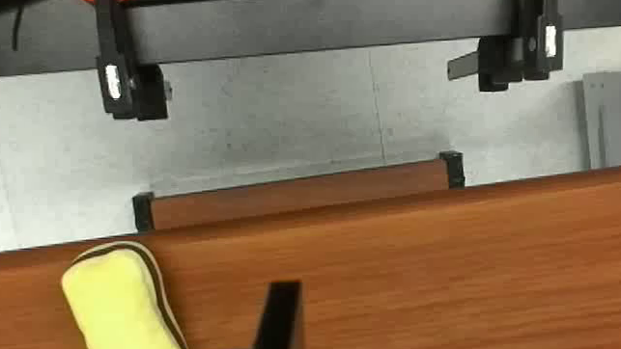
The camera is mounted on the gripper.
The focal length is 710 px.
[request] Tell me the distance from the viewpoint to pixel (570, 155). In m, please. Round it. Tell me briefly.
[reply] Pixel (570, 155) has a depth from the camera of 1.15 m.
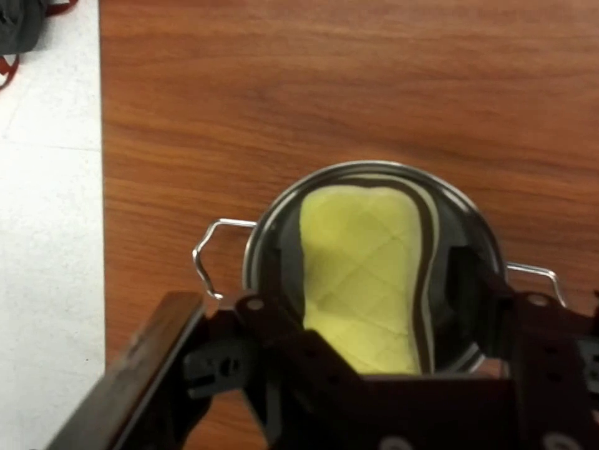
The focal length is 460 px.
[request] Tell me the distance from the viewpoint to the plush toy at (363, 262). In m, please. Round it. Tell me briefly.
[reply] The plush toy at (363, 262) has a depth from the camera of 0.16 m.
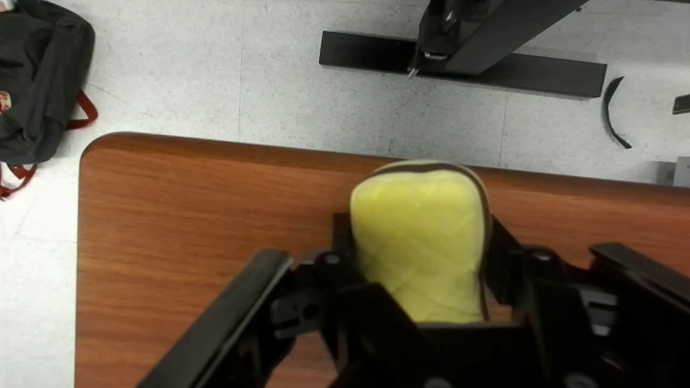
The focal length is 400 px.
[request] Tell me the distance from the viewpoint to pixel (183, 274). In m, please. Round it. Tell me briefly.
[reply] Pixel (183, 274) has a depth from the camera of 0.19 m.
